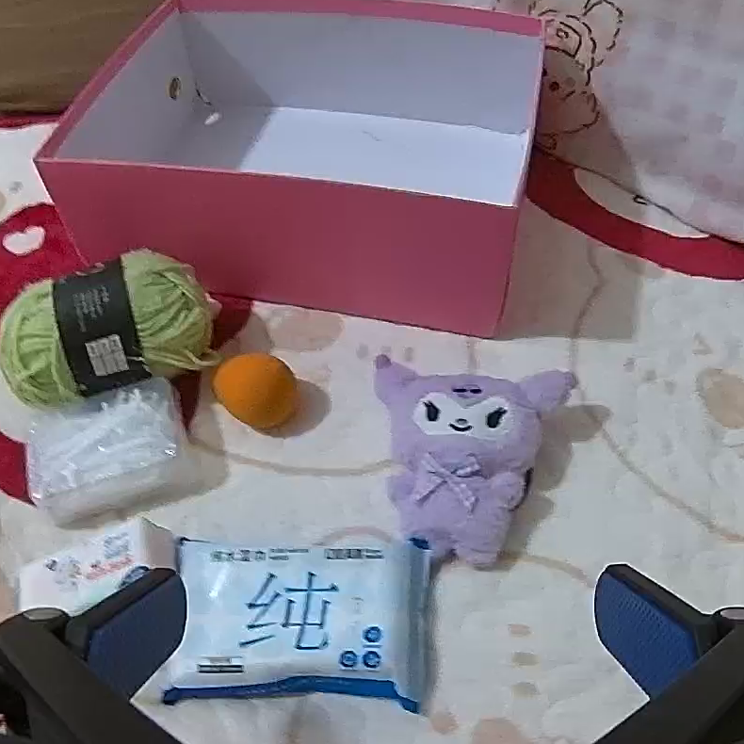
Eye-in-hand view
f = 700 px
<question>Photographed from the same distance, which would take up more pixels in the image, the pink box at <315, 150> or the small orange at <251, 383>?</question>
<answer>the pink box</answer>
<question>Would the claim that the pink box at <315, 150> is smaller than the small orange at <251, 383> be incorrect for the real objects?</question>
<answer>yes</answer>
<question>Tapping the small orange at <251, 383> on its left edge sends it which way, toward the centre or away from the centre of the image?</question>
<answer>toward the centre</answer>
